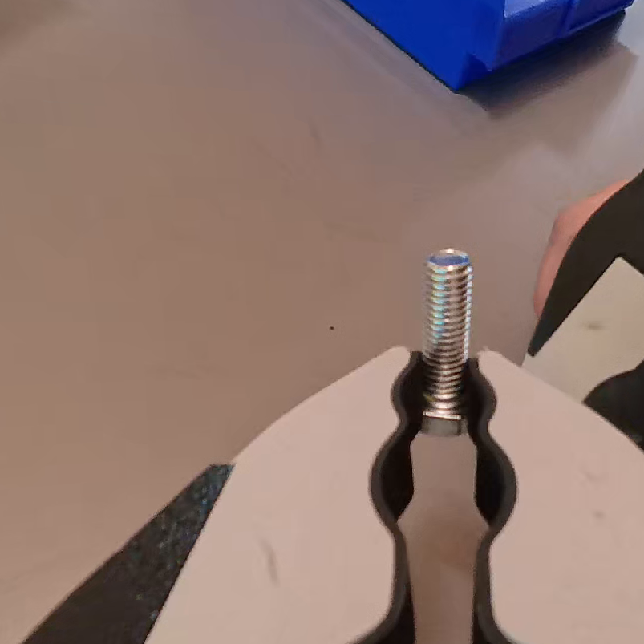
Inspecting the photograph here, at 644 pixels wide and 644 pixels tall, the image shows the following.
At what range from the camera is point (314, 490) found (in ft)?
0.293

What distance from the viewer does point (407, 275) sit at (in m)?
0.280

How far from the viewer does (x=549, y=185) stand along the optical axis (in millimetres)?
325

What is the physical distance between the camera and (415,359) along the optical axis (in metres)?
0.118

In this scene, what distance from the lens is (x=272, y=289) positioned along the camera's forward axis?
267 millimetres

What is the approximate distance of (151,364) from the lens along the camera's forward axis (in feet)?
0.796

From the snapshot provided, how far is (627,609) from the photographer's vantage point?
0.063 meters

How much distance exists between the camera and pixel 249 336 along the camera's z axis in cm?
25.3
